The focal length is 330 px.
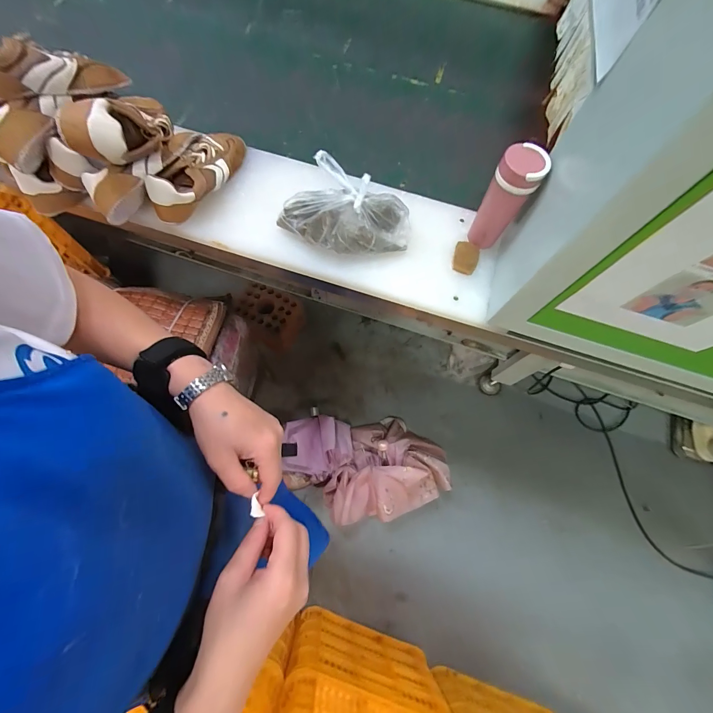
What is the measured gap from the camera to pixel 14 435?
0.15m

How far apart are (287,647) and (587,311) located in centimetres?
100.2

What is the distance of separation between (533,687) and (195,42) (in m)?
2.09

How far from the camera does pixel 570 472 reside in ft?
4.31

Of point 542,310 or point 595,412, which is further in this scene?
point 595,412

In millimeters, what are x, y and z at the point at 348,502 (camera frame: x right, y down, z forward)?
(-26, 461, 1043)

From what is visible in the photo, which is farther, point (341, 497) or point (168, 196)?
point (341, 497)

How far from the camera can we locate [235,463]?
0.29 metres

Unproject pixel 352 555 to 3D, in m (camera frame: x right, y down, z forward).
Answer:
(-0.012, 0.679, 1.130)

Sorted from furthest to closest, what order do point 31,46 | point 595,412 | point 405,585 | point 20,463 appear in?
point 595,412
point 405,585
point 31,46
point 20,463

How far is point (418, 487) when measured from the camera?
3.554ft

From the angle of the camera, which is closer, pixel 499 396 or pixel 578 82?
pixel 578 82

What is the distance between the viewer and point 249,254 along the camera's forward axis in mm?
620

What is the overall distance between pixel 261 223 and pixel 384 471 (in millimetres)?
799

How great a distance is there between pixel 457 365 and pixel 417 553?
0.70 metres

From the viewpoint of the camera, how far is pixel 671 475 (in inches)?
50.00

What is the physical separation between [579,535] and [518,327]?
3.765ft

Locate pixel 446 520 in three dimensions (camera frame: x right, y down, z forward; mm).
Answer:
(317, 576, 1159)

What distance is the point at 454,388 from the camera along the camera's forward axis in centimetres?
132.2

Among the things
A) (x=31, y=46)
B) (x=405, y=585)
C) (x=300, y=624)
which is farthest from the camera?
(x=405, y=585)

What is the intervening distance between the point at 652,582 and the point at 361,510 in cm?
109.3

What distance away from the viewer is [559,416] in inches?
53.96

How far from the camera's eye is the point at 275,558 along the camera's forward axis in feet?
0.84
